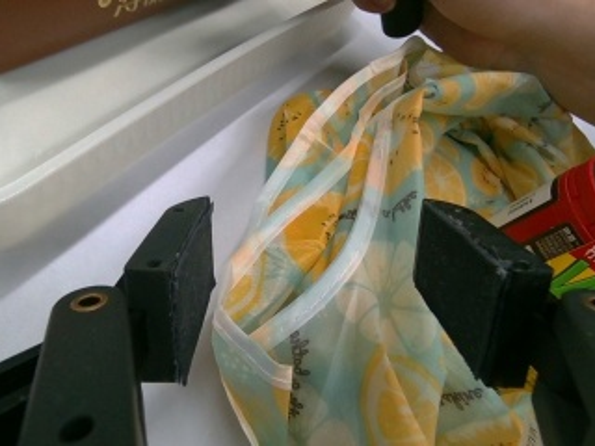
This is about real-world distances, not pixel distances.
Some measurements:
How far is point (196, 301) from point (547, 84)? Roughly is fine.
=> 249 mm.
Looking at this photo, what's the depth of point (158, 125)? Roughly is fine.
=> 162 mm.
How much distance separates the camera from point (547, 84)? Roughly is fine.
=> 242 mm.
Estimate the distance between the camera and point (478, 86). Roughly is fine.
=> 191 mm.
farther from camera: point (439, 311) or point (586, 114)?
=> Point (586, 114).
Depth of point (196, 301) from the viewer? Roughly is fine.
=> 86 mm.
Checking: how far is point (162, 110) from my camera right now? Roughly is fine.
=> 155 mm.
